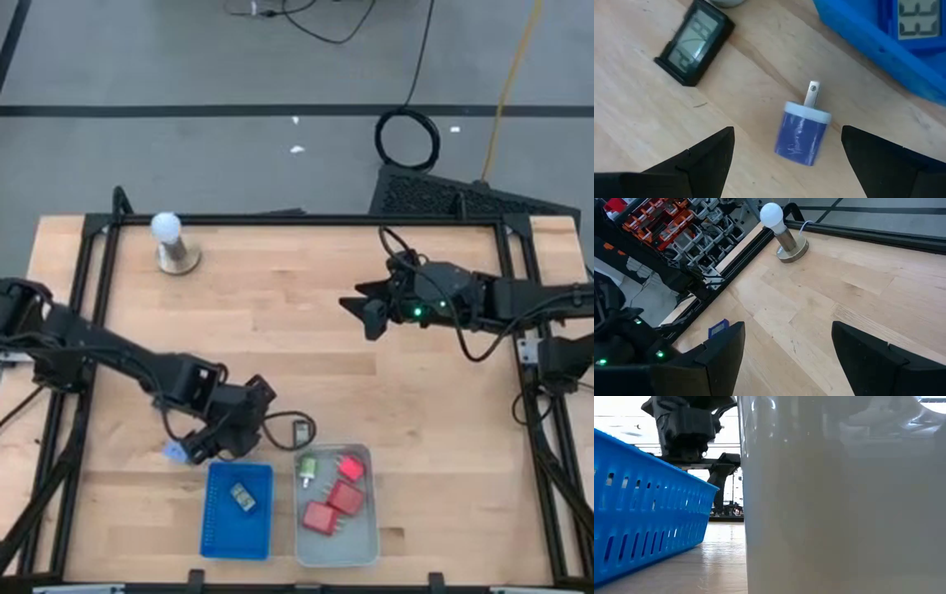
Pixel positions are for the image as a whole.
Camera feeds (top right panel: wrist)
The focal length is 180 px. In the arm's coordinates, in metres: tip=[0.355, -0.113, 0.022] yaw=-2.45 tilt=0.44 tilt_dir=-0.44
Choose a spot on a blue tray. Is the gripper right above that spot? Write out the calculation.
Blue tray: at (874, 38)
Going straight down, the gripper lands at: (787, 131)
Gap right in the image ≈ 0.039 m
Gap up in the image ≈ 0.043 m
Image right, in the arm's axes = (cos(yaw), sin(yaw)) = (cos(-2.45), sin(-2.45)) = (-0.770, -0.638)
Image up, in the arm's axes = (-sin(yaw), cos(yaw)) = (0.638, -0.770)
Move = gap right × image right + gap up × image up = 0.039 × (-0.770, -0.638) + 0.043 × (0.638, -0.770) = (-0.003, -0.058) m
Goal = tip + move = (0.355, -0.113) + (-0.003, -0.058) = (0.352, -0.171) m
Distance to move = √((-0.003)² + (-0.058)²) = 0.058 m
Lined up (within 0.02 m)? 0.058 ≥ 0.02, so no
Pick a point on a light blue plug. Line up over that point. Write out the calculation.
Light blue plug: at (803, 132)
Going straight down, the gripper lands at: (787, 131)
Gap right in the image ≈ 0.009 m
Gap up in the image ≈ 0.000 m
Image right, in the arm's axes = (cos(yaw), sin(yaw)) = (cos(-2.45), sin(-2.45)) = (-0.770, -0.638)
Image up, in the arm's axes = (-sin(yaw), cos(yaw)) = (0.638, -0.770)
Move = gap right × image right + gap up × image up = 0.009 × (-0.770, -0.638) + 0.000 × (0.638, -0.770) = (-0.007, -0.006) m
Goal = tip + move = (0.355, -0.113) + (-0.007, -0.006) = (0.348, -0.119) m
Distance to move = √((-0.007)² + (-0.006)²) = 0.009 m
Lined up to begin with (within 0.02 m)? 0.009 < 0.02, so yes
